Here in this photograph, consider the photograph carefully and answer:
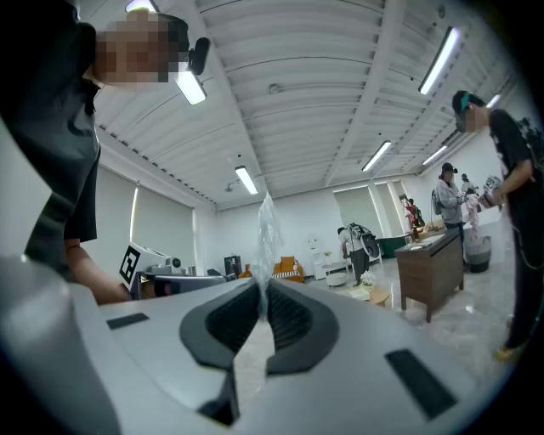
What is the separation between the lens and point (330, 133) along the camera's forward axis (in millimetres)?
2061

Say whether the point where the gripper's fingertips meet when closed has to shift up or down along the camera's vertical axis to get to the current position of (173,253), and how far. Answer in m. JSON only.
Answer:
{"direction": "down", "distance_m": 0.795}

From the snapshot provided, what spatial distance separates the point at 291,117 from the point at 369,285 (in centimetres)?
240.7

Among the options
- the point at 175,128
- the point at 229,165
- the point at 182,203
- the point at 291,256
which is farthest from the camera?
the point at 291,256

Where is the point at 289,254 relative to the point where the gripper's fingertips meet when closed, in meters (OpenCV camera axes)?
(0.746, 1.117, 3.697)

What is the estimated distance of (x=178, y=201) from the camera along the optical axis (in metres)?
2.867

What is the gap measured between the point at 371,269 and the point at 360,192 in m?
2.780

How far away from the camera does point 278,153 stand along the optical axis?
8.148 feet

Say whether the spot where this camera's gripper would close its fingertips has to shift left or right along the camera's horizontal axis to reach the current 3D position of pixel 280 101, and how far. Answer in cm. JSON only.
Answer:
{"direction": "right", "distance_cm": 21.0}

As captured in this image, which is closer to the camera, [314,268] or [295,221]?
[314,268]

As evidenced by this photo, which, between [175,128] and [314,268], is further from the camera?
[314,268]

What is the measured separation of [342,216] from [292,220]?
175.2 centimetres

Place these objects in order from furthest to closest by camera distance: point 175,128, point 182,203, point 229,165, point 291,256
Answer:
1. point 291,256
2. point 182,203
3. point 229,165
4. point 175,128

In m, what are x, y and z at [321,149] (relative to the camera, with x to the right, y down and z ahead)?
(1.236, -1.479, 2.484)

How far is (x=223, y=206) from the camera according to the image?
4.391 m

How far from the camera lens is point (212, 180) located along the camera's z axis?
2.986 meters

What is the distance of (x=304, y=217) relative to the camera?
3.981m

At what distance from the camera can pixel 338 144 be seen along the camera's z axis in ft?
7.672

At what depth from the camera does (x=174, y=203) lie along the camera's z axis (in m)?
2.785

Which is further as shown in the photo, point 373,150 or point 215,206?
point 215,206

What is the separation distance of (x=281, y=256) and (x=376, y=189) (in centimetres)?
425.6

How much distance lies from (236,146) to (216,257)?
3.275m

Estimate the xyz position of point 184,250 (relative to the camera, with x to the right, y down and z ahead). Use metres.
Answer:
(-2.027, 0.844, 2.834)

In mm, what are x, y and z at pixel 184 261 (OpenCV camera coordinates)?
(-1989, 1111, 2774)

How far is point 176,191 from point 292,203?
133.85 inches

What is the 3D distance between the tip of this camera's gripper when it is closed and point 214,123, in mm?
2153

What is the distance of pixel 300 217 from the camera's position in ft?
13.142
